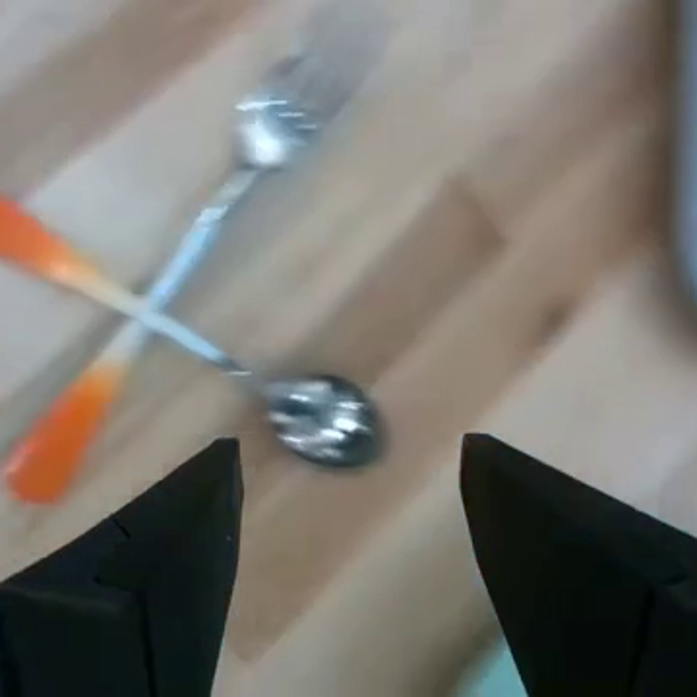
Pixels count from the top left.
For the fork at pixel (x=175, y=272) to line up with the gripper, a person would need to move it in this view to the right.
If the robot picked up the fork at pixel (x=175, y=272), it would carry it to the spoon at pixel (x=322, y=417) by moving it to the right in the frame.
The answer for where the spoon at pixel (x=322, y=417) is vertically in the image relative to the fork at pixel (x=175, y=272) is down.
